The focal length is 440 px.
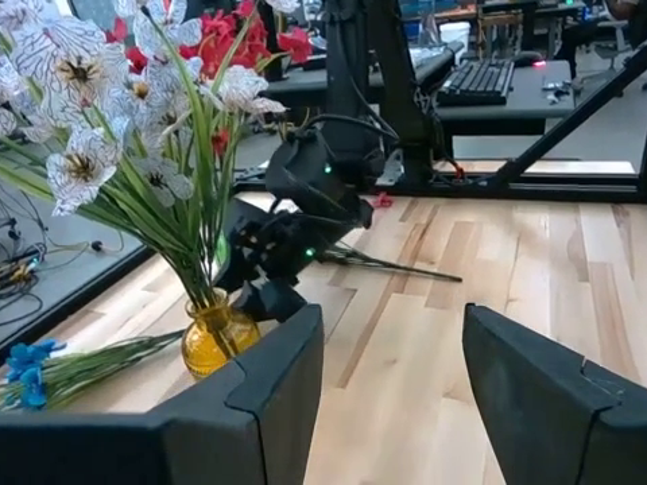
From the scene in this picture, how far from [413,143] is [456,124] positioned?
34.7cm

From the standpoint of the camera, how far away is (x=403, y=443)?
34.6cm

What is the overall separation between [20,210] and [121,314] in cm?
374.2

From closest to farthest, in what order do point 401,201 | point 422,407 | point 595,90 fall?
point 422,407, point 595,90, point 401,201

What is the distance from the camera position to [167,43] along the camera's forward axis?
0.742 ft

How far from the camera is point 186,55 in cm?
25.2

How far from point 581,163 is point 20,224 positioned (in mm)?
3893

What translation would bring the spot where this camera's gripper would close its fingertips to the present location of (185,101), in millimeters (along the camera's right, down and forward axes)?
(-91, -95, 129)

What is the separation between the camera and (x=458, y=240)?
0.607 meters

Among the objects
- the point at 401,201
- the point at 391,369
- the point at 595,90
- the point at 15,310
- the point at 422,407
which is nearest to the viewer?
the point at 422,407

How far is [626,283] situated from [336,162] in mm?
350

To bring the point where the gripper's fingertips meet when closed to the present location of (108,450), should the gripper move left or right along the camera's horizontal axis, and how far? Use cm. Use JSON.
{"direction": "left", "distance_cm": 3.6}

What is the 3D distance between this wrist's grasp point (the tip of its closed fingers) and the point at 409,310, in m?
0.395

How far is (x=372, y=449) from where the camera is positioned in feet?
1.139

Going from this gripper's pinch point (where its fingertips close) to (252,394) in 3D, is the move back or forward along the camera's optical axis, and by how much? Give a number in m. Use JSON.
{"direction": "back", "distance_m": 0.045}

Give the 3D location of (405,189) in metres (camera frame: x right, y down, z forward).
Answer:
(0.146, -0.094, 0.765)

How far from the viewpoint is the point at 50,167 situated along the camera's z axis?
16.6 centimetres

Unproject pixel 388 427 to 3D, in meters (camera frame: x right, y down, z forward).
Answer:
(0.056, 0.156, 0.362)

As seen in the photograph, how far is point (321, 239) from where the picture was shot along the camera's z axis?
0.435 m

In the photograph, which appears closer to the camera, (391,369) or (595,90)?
(391,369)

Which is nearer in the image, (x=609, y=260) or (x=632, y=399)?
(x=632, y=399)

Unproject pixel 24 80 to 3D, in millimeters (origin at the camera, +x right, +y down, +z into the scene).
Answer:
(-116, -63, 179)

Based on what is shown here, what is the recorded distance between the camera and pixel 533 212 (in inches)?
25.18

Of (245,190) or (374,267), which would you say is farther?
(245,190)

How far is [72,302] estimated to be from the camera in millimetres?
603

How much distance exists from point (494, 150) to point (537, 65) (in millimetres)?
540

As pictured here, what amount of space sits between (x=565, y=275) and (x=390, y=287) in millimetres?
209
